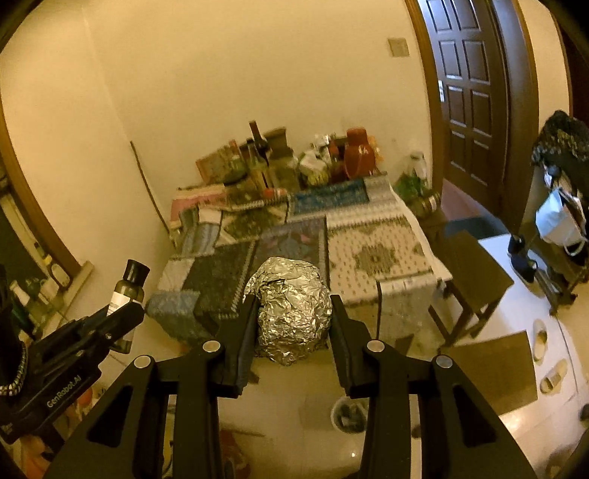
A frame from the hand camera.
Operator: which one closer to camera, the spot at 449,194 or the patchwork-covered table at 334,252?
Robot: patchwork-covered table at 334,252
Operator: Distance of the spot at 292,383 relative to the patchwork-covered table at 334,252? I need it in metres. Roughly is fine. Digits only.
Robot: 0.79
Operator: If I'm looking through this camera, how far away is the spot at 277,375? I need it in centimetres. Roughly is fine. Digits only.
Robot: 102
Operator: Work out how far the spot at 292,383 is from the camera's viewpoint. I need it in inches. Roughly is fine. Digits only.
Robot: 38
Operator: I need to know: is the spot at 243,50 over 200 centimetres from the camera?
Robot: no
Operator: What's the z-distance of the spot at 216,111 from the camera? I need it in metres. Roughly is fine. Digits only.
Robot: 0.91
